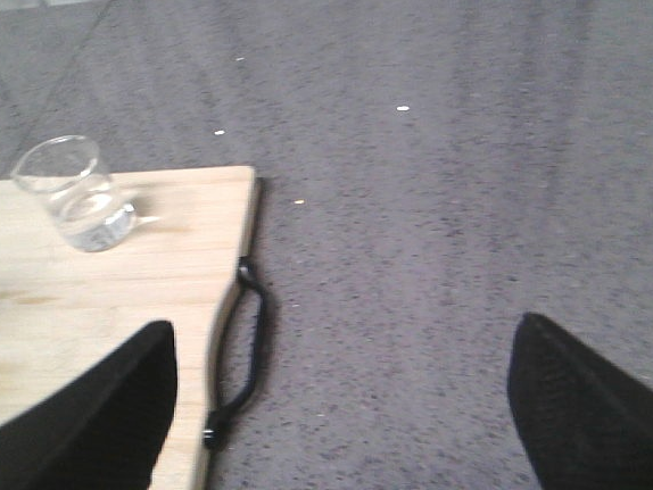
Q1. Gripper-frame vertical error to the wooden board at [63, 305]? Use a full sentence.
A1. The TCP, moving up or down in the gripper's frame to center on the wooden board at [63, 305], needs to go 104 mm down.

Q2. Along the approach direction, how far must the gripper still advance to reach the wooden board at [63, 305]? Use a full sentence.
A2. Along the tool axis, the wooden board at [63, 305] sits beyond the tool tip by 199 mm.

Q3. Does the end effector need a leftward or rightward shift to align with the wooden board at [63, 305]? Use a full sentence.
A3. For alignment with the wooden board at [63, 305], the direction of travel is left.

